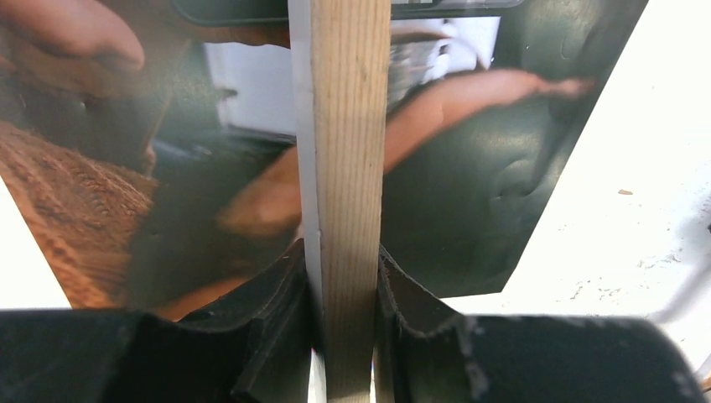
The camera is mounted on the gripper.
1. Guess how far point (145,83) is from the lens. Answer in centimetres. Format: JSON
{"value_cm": 13.6}
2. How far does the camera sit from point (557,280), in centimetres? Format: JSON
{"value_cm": 26.8}
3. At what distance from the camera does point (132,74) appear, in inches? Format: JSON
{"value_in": 5.2}
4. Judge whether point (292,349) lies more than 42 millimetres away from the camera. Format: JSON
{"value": true}
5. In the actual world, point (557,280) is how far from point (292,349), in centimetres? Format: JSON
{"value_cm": 24.2}
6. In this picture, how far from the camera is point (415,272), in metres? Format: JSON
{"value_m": 0.231}
